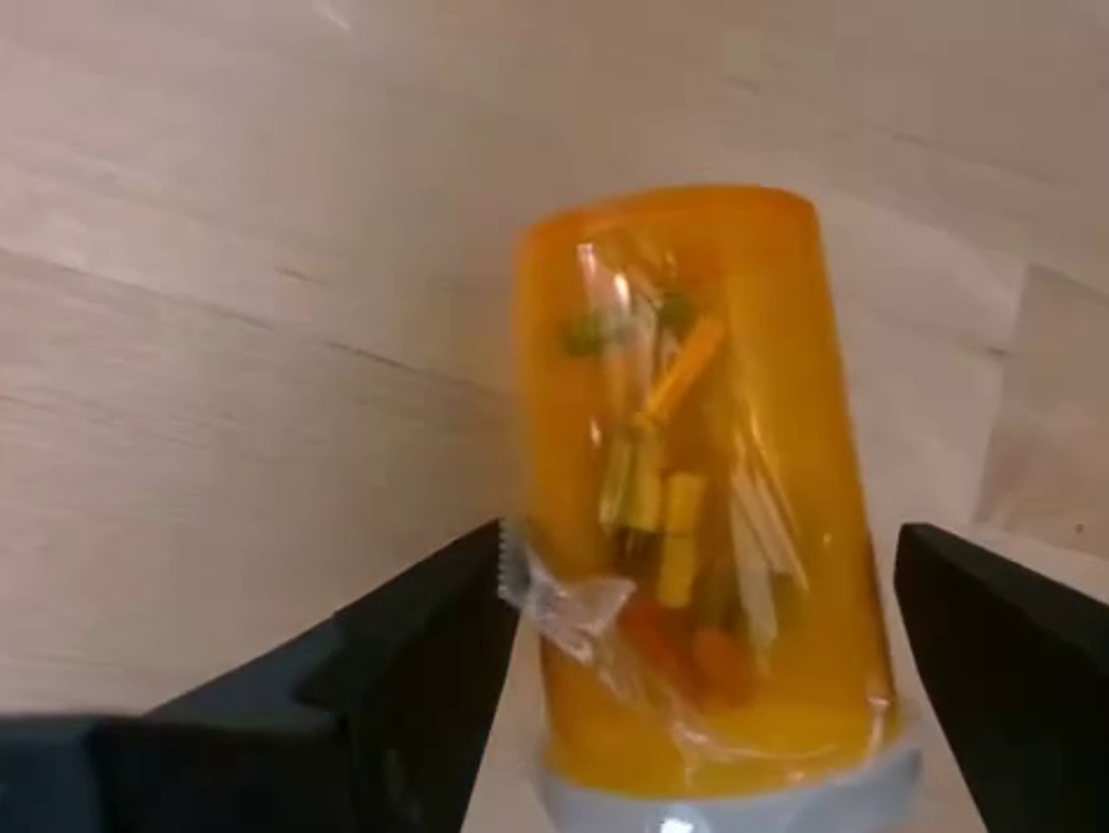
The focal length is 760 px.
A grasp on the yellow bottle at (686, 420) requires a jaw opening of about 40 mm.
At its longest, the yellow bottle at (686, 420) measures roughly 69 mm.
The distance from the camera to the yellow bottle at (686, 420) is 85 mm.
